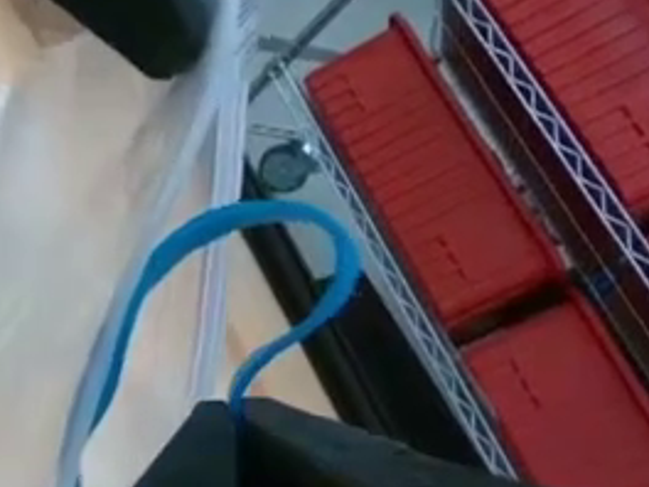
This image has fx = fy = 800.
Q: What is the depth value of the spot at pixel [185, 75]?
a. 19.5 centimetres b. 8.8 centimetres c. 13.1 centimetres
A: c
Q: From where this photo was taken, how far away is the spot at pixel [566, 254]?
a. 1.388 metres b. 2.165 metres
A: a
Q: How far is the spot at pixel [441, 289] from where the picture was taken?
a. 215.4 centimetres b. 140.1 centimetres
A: b
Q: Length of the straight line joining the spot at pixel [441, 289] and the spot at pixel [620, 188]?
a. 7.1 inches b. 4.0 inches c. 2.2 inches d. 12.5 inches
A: d
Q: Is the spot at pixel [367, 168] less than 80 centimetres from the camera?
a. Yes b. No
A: b
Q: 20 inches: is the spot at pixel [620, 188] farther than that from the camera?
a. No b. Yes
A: b
